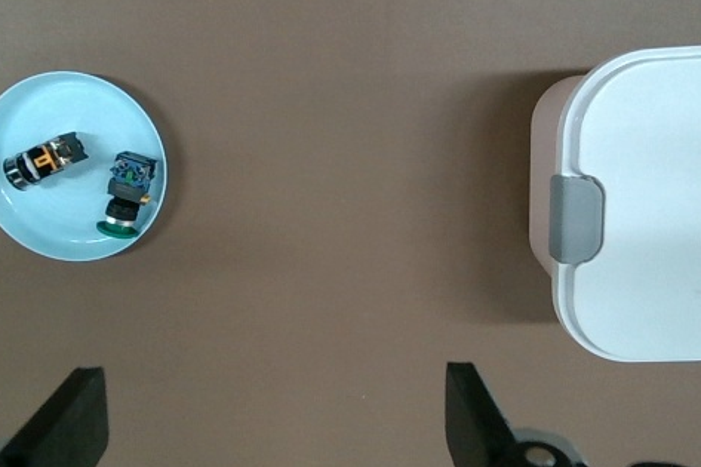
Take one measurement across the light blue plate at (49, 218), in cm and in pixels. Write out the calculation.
Real span ≈ 18.1 cm
Opposite edges: (5, 231), (134, 102)
Span in pixels = √((134 - 5)² + (231 - 102)²) = 182 px
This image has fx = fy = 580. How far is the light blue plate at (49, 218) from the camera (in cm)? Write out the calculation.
Depth = focal length · real span / span in pixels = 580 · 18.1 / 182 = 57.7 cm
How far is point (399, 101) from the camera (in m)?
0.552
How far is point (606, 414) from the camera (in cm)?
60.8
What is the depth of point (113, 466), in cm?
62.0
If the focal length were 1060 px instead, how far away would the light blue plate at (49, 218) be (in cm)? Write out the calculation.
Depth = focal length · real span / span in pixels = 1060 · 18.1 / 182 = 105.4 cm
